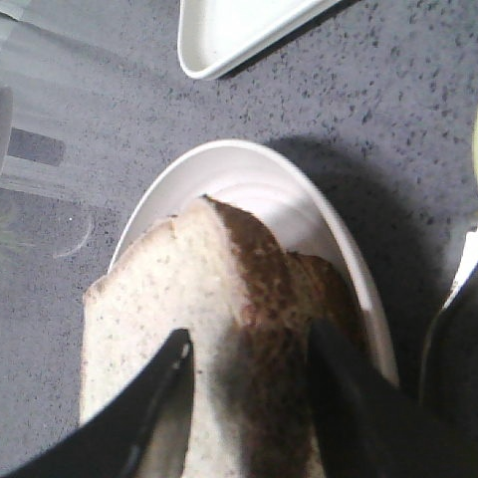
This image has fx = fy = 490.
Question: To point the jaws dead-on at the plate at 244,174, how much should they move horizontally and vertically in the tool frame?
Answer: Left 0.4 cm; up 2.2 cm

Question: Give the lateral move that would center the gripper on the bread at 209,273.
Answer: Left 1.3 cm

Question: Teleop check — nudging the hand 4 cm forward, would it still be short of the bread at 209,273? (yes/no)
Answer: No

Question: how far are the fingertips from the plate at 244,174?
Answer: 9.4 cm

